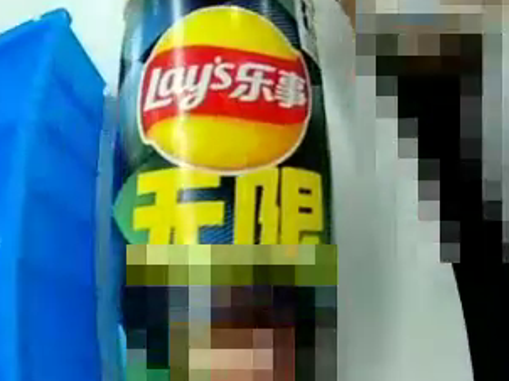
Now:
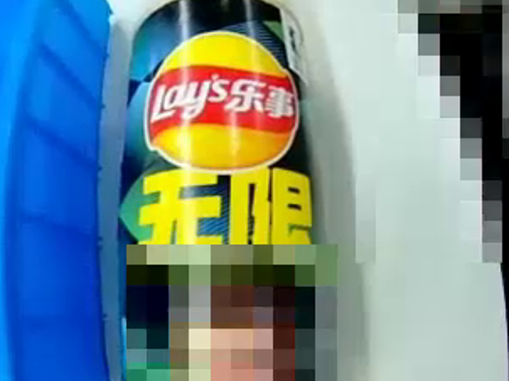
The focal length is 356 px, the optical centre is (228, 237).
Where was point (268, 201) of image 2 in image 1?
moved
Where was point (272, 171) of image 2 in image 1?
moved
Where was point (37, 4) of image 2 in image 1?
[41, 85]
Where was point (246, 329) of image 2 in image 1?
moved
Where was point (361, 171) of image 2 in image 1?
hidden
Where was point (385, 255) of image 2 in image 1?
[344, 295]
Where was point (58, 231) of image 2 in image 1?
[61, 279]
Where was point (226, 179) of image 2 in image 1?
moved
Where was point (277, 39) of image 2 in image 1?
moved
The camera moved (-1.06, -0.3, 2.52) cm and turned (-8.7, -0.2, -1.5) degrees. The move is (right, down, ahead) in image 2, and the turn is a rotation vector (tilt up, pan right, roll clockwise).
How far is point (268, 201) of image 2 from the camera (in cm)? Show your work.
In image 1: it moved, so can't triangulate
Depth ~ 8.9 cm
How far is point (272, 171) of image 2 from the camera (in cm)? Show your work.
In image 1: it moved, so can't triangulate
Depth ~ 9.0 cm
